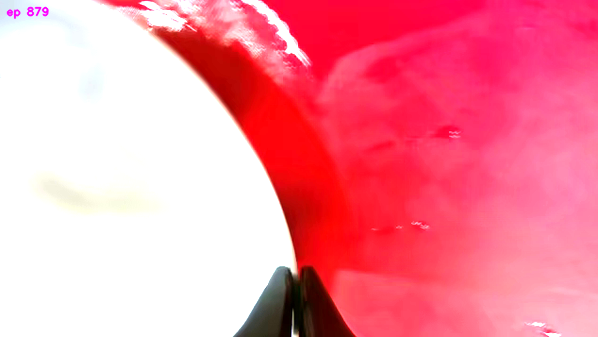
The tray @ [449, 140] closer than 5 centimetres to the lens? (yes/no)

no

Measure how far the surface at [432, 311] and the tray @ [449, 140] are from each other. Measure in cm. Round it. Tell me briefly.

Straight line: 6 centimetres.

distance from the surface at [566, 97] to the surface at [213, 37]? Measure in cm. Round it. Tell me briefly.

It's about 10 centimetres.

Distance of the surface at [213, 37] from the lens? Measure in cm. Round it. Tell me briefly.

The surface at [213, 37] sits about 10 centimetres away.

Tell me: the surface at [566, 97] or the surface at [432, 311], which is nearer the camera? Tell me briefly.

the surface at [566, 97]

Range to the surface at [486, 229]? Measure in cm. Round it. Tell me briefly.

Roughly 9 centimetres from the viewpoint.

